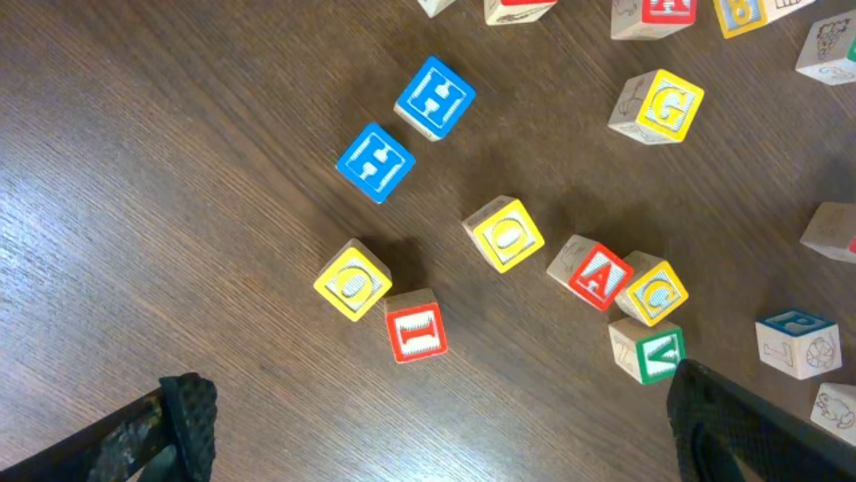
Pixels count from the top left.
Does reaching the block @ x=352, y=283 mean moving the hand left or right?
Left
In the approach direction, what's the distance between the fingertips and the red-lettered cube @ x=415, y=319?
12.3 cm
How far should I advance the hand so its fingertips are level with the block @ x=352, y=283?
12.6 cm
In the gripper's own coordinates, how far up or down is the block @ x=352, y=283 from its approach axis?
4.8 cm down
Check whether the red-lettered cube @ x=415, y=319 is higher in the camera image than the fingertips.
Yes
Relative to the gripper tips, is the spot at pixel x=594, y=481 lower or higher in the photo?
Lower
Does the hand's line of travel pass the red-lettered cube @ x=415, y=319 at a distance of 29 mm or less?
No
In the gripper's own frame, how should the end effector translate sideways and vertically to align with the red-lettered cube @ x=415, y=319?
0.7 cm to the left, 7.0 cm down
